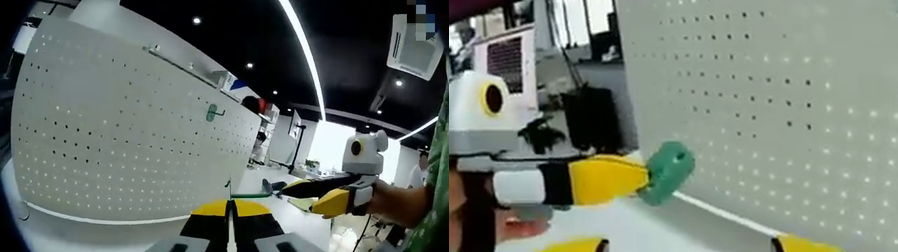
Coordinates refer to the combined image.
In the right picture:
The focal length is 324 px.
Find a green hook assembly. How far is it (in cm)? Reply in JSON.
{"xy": [669, 170], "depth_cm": 19.2}
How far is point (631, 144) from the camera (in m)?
2.67
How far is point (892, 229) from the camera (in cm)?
29.4
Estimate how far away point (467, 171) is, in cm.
17.4
